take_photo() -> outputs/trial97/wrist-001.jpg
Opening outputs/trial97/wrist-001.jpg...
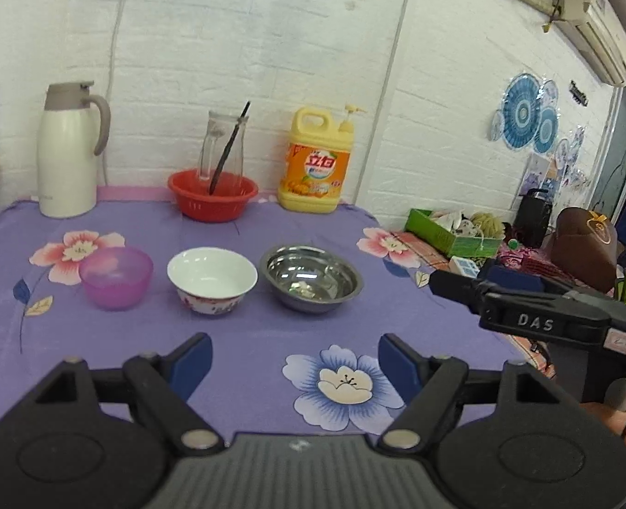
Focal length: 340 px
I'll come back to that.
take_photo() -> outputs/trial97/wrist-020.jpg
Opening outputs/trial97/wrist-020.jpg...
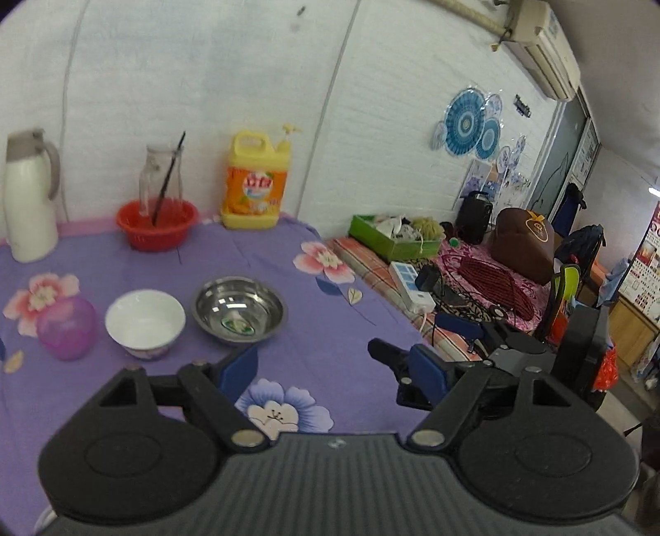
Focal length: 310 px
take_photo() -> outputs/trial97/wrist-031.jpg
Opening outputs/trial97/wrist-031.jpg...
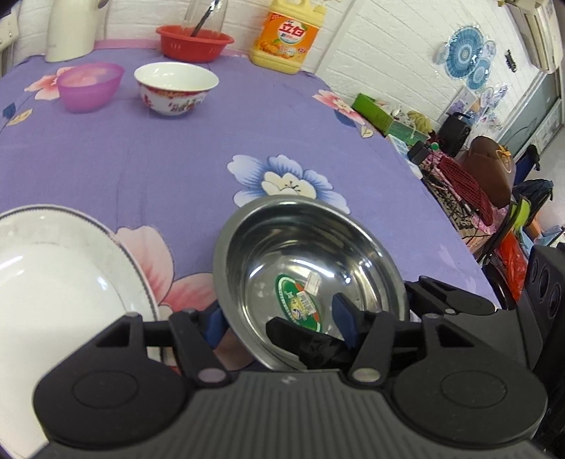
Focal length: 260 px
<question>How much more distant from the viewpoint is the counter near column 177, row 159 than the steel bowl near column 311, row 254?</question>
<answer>0.035 meters.</answer>
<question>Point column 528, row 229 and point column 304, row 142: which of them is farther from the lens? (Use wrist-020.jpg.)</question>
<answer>Point column 528, row 229.</answer>
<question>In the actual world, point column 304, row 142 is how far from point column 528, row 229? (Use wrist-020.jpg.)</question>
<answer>1.074 meters.</answer>
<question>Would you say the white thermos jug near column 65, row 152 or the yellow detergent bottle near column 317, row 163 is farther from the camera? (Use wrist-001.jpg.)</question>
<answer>The yellow detergent bottle.</answer>
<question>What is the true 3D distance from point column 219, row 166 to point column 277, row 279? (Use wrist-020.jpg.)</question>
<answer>0.346 meters.</answer>
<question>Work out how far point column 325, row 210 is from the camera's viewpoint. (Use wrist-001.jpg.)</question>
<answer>0.809 meters.</answer>
